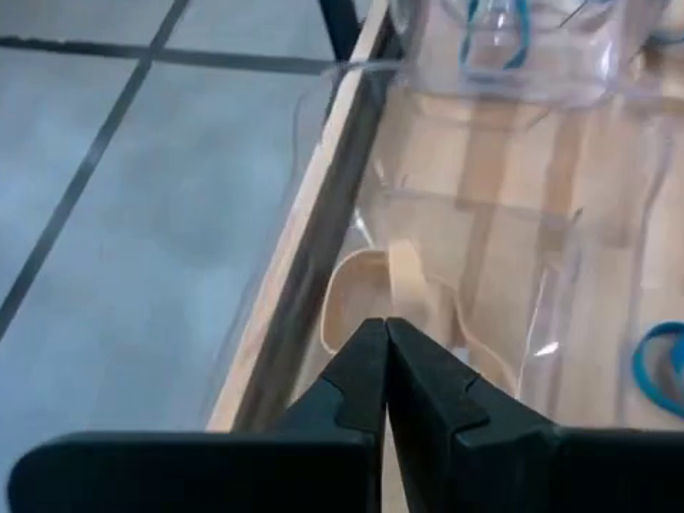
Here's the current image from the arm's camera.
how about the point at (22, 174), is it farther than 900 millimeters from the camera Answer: yes
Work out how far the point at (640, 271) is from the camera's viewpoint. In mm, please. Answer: ~263 millimeters
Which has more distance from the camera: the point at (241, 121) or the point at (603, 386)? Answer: the point at (241, 121)
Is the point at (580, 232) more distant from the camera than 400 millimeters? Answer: no
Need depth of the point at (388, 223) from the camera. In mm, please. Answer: ~311 millimeters
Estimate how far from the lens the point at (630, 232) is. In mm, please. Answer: ~272 millimeters
